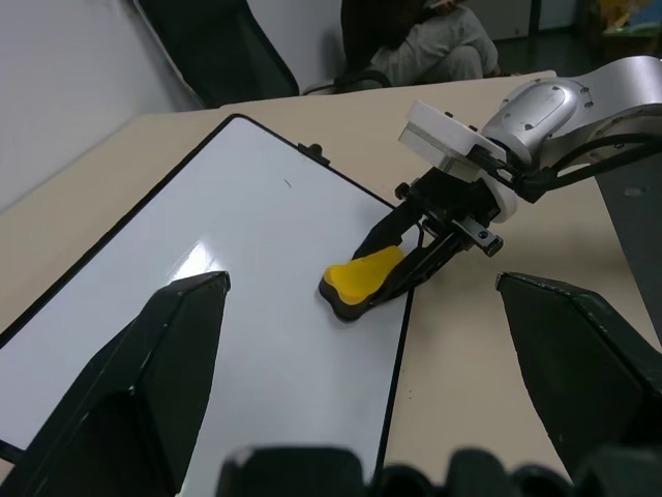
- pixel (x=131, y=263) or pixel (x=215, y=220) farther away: pixel (x=215, y=220)
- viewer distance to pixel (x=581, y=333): 7 cm
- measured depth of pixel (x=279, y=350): 24 cm
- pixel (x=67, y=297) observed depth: 20 cm
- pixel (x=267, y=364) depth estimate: 23 cm
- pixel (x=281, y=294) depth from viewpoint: 26 cm
